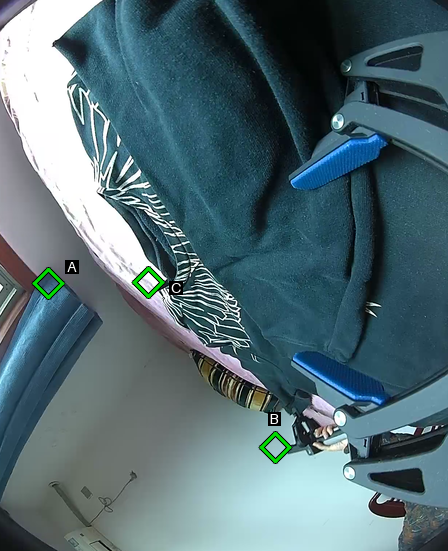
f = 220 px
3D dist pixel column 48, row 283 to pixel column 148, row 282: 40 centimeters
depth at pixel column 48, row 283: 55 centimeters
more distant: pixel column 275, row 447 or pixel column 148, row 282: pixel column 275, row 447
